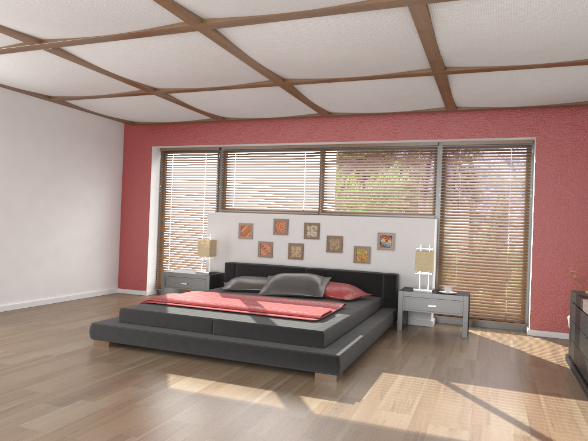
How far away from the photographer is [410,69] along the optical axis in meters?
4.15

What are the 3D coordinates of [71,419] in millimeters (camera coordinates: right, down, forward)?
(-1185, 1059, 2711)

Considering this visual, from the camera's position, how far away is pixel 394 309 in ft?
18.4

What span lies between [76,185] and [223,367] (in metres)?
3.89

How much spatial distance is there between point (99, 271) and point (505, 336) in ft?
17.0

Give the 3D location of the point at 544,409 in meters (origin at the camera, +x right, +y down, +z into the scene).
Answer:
(1.55, 1.16, 3.14)

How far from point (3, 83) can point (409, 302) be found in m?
4.64

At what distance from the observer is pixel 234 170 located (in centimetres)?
689

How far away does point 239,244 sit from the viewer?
21.4ft

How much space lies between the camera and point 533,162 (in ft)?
18.4

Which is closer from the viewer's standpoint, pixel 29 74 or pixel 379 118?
pixel 29 74

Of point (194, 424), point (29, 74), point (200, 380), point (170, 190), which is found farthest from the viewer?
point (170, 190)

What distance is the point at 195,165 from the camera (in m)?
7.12

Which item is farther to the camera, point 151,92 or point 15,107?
point 15,107

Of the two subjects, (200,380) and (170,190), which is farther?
(170,190)

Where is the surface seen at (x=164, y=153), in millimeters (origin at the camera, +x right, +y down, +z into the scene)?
(-1856, -959, 7301)

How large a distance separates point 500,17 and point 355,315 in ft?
8.75

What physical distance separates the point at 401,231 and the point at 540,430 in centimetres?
318

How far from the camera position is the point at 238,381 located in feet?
11.4

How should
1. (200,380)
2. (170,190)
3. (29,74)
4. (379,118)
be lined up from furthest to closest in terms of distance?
(170,190) → (379,118) → (29,74) → (200,380)

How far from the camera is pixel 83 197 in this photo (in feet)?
21.9

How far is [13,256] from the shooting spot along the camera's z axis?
18.8ft

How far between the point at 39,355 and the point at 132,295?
3229 mm
